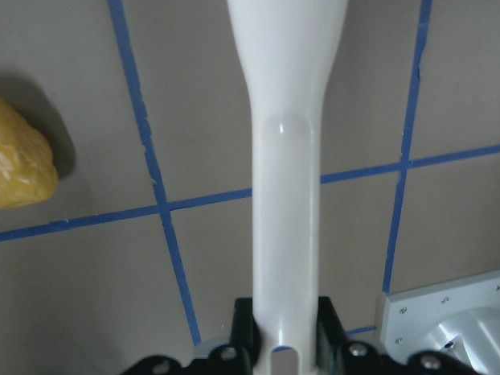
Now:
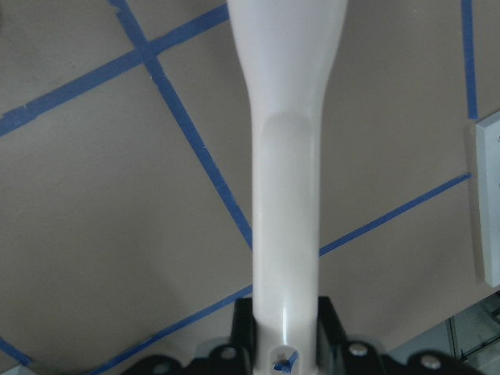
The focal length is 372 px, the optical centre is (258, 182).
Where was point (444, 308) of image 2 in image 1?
out of view
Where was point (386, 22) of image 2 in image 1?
[341, 221]
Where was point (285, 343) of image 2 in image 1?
moved
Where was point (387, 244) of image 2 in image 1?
hidden
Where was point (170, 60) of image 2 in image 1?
[182, 213]
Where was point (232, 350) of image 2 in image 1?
on the gripper
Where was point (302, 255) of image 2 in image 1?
moved
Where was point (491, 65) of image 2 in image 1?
[412, 262]
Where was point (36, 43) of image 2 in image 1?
[96, 185]
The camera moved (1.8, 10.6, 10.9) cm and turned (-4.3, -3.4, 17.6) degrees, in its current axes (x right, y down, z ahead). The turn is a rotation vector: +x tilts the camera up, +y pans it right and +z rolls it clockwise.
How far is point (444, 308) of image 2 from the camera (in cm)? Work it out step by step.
In image 1: out of view, so can't triangulate
Depth ≈ 51.5 cm
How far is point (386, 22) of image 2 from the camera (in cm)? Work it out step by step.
In image 1: (341, 221)
Lens distortion: small
Corrected for the turn = (341, 221) rotated by (4.3, 3.4, -17.6) degrees = (368, 163)
Parallax in y = 163 − 22 = 141 px
Pixels from centre = 163 − 182 = -19 px
Depth = (focal length × move down − pixels from centre × move ahead) / parallax = (372 × 10.6 − (-19) × 10.9) / 141 = (3943.2 − (-207.1)) / 141 = 4150.3 / 141 = 29.4 cm
